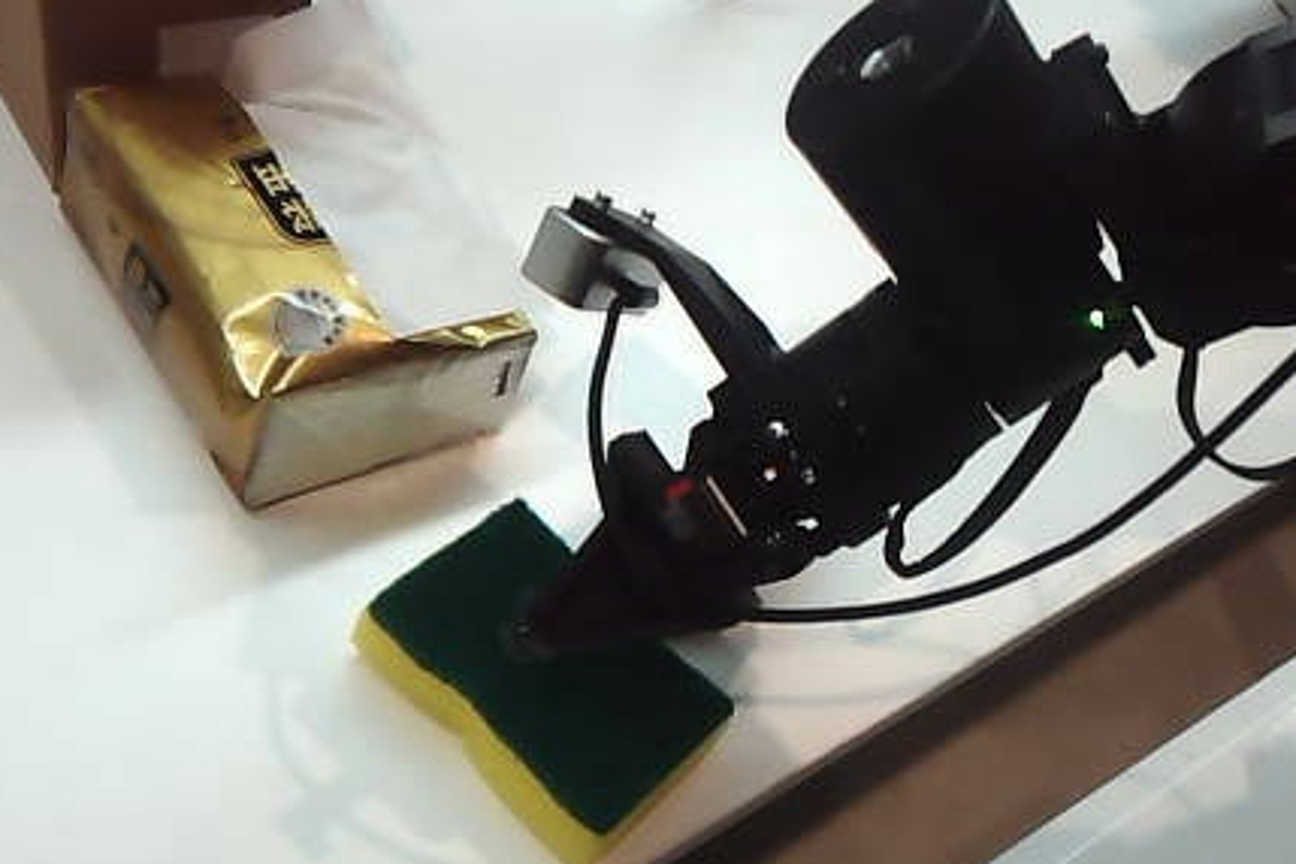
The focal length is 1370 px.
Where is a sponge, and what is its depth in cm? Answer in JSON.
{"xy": [578, 738], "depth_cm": 41.7}
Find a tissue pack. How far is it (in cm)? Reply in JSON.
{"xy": [312, 391], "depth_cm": 41.9}
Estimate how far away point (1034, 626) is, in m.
0.550
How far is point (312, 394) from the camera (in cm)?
41.9
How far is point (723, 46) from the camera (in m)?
0.676
